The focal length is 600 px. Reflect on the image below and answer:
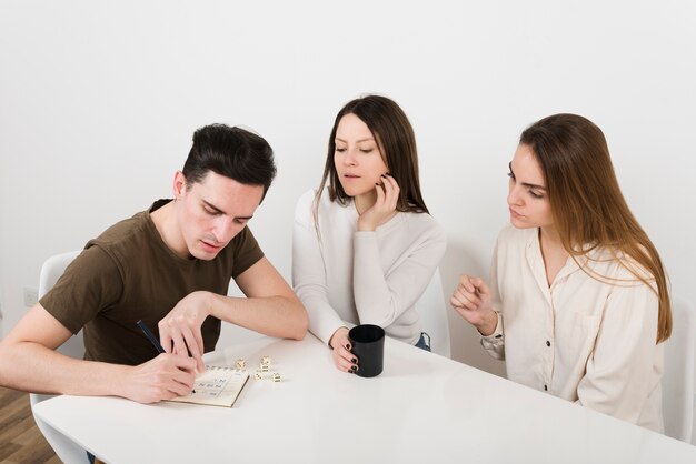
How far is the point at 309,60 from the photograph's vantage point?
2.27m

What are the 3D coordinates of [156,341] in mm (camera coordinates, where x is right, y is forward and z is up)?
(-415, 1308, -237)

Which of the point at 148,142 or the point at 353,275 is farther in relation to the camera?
the point at 148,142

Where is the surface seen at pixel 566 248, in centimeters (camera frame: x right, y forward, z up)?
(53, 147, -4)

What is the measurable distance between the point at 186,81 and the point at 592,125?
1.71 m

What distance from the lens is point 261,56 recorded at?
235 centimetres

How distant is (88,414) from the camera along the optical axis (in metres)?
1.09

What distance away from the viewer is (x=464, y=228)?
7.27 ft

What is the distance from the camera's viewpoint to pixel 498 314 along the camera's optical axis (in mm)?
1701

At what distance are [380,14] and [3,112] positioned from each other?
1.97m

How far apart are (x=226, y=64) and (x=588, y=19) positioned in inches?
53.4

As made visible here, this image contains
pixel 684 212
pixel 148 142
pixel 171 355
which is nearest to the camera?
pixel 171 355

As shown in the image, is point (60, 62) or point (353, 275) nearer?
point (353, 275)

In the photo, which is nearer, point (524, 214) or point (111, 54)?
point (524, 214)

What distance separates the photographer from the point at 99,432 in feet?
3.43

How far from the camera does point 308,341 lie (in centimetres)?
150

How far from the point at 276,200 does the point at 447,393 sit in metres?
1.45

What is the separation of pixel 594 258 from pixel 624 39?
2.43 ft

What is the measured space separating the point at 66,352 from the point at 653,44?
1.83 m

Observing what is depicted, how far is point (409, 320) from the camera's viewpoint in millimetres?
1831

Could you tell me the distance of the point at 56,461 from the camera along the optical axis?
2113 millimetres

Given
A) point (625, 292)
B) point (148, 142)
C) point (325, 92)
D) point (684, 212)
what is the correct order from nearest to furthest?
point (625, 292) < point (684, 212) < point (325, 92) < point (148, 142)

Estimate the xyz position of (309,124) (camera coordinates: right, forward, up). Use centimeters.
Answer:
(-15, 234, 41)
